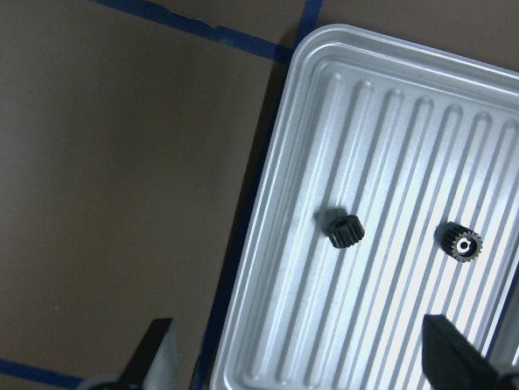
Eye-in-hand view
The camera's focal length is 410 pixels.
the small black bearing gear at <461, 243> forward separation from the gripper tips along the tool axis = 10.0 cm
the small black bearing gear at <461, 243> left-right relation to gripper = Right
